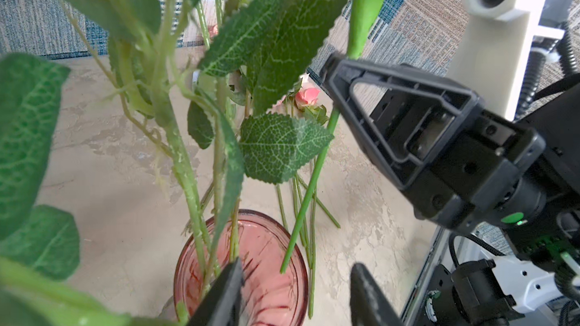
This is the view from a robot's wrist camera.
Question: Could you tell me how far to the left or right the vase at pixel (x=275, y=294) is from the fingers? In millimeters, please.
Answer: 16 mm to the left

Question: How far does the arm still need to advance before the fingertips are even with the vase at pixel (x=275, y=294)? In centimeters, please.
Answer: 8.0 cm

